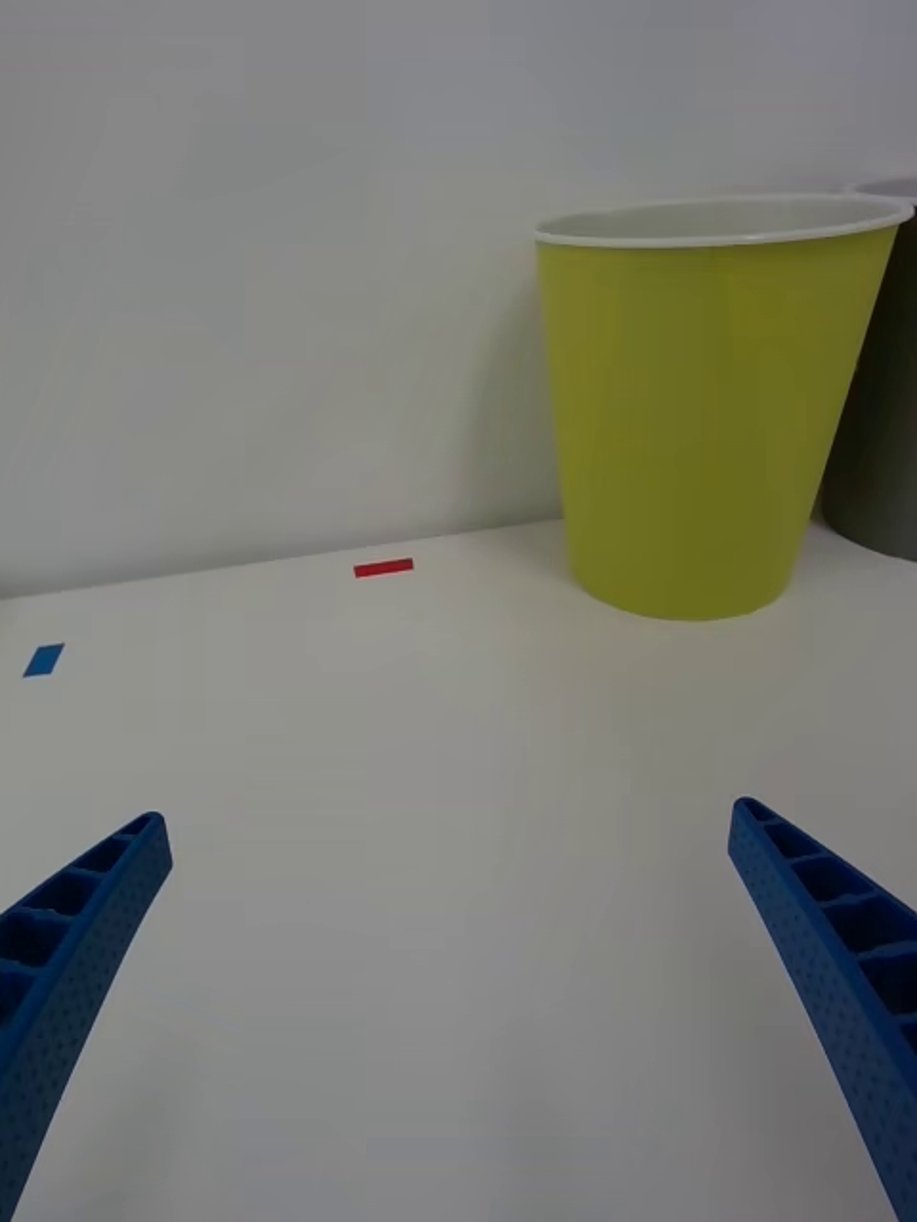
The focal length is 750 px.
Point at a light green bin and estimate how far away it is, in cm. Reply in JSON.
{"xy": [696, 430], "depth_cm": 41.1}
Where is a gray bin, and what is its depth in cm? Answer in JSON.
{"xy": [875, 459], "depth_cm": 52.0}
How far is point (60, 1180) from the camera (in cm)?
24.2
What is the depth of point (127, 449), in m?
0.556
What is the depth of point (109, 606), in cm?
57.7
